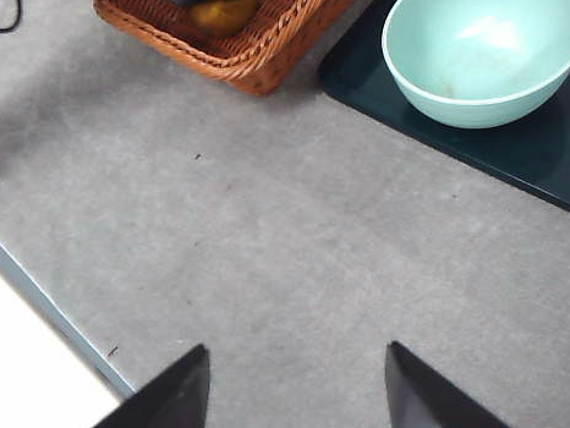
<question>How far does the bowl at (487, 40) lie from the point of view of this shot?</question>
<answer>39.6 centimetres</answer>
<question>Distance of the surface at (199, 300) from the lens?</question>
<answer>37.5 centimetres</answer>
<question>What is the depth value of the surface at (258, 296)?</question>
<answer>36.3 centimetres</answer>
<question>how far away is the bowl at (487, 40) from the surface at (67, 173)</question>
<answer>34.6 centimetres</answer>
